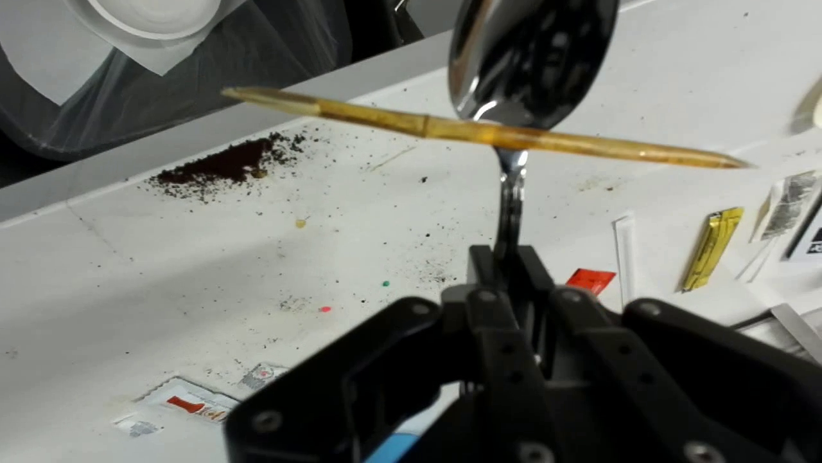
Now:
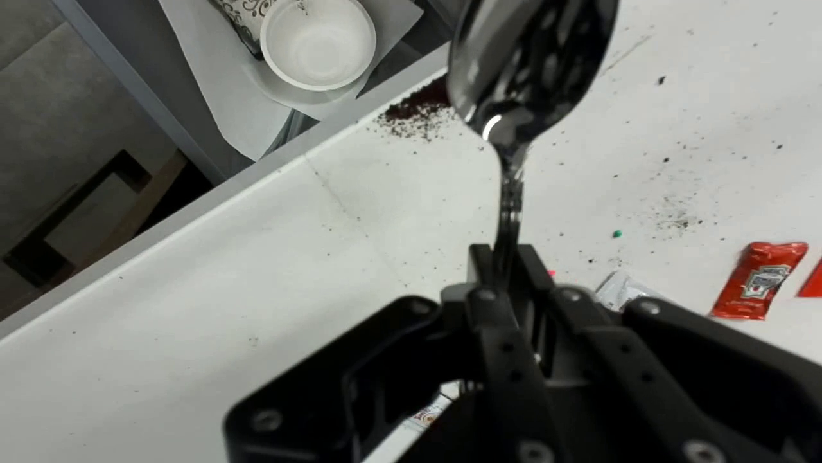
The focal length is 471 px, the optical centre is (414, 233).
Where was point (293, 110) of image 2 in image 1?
[114, 48]
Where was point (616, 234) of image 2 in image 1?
[385, 283]
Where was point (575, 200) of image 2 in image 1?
[349, 257]
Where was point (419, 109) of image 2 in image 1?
[194, 177]
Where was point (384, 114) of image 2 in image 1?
[156, 177]
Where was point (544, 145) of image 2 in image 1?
[320, 215]
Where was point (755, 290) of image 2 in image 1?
hidden
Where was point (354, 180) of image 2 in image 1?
[124, 228]
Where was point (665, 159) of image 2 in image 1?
[427, 235]
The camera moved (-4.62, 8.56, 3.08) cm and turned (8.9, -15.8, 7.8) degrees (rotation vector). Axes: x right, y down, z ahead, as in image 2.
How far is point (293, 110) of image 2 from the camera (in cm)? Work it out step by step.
Match in image 1: (114, 48)
Lens distortion: small
Corrected for the turn = (114, 48) rotated by (-8.9, 15.8, -7.8) degrees = (267, 172)
Shift in y = 172 − 110 = 62 px
Pixels from centre = 172 − 233 = -61 px
Depth = (focal length × move down − pixels from centre × move ahead) ÷ shift = (471 × 8.56 − (-61) × 3.08) ÷ 62 = (4031.76 − (-187.88)) ÷ 62 = 4219.64 ÷ 62 = 68.1 cm
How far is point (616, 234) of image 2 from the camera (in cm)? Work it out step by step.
Match in image 1: (385, 283)
Lens distortion: small
Corrected for the turn = (385, 283) rotated by (-8.9, 15.8, -7.8) degrees = (530, 356)
Shift in y = 356 − 234 = 122 px
Pixels from centre = 356 − 233 = 123 px
Depth = (focal length × move down − pixels from centre × move ahead) ÷ shift = (471 × 8.56 − 123 × 3.08) ÷ 122 = (4031.76 − 378.84) ÷ 122 = 3652.92 ÷ 122 = 29.9 cm
